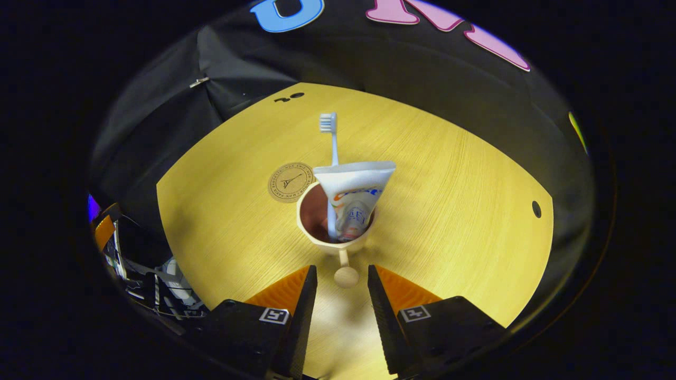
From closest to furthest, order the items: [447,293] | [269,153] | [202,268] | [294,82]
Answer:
[447,293]
[202,268]
[269,153]
[294,82]

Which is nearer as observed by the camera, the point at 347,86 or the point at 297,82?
the point at 347,86

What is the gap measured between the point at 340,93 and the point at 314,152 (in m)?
0.33

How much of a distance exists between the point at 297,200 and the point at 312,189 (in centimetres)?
11.2

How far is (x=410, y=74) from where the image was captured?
1.005 feet

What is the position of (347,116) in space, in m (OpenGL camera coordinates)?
(0.028, 0.231, -0.403)

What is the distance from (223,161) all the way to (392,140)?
0.41 m

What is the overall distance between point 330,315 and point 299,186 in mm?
248

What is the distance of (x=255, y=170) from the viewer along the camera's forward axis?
32.8 centimetres

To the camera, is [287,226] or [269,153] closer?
[287,226]

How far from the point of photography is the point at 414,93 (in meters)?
0.37

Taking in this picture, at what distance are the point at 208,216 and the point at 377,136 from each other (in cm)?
41.7

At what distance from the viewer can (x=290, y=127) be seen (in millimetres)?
395

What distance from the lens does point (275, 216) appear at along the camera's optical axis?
0.889 ft

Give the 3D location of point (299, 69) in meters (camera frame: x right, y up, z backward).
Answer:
(-0.151, 0.571, -0.497)

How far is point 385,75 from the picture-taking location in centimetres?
35.8

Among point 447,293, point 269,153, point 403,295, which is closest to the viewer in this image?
point 403,295

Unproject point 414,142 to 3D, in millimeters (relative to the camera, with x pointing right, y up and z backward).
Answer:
(176, 135, -341)

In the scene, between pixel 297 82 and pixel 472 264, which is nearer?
pixel 472 264

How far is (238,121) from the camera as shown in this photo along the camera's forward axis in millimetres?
453

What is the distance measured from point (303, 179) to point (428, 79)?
1.389ft

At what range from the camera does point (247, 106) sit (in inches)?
27.21

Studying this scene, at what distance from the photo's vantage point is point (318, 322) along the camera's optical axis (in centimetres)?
17.9
